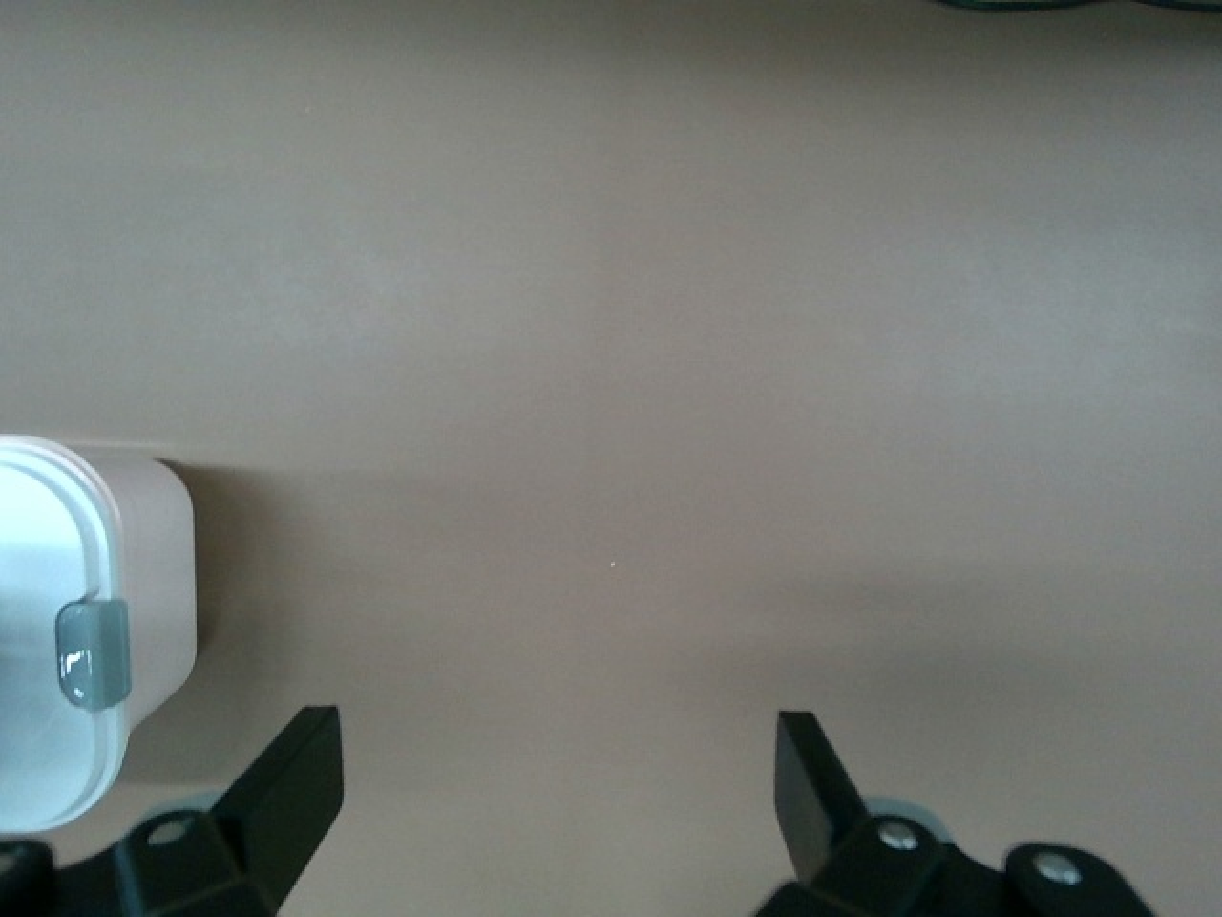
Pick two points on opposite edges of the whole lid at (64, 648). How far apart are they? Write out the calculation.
Physical span ≈ 22.9 cm
Edges: (64, 449), (64, 822)
Span in pixels = 822 − 449 = 373 px
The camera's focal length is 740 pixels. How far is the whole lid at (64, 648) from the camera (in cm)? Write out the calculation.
Distance = focal length × physical span / span in pixels = 740 × 22.9 / 373 = 45.4 cm
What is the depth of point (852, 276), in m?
0.57
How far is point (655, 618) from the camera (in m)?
0.59
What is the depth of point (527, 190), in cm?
56.5
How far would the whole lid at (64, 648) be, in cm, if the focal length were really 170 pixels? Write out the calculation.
Distance = focal length × physical span / span in pixels = 170 × 22.9 / 373 = 10.4 cm
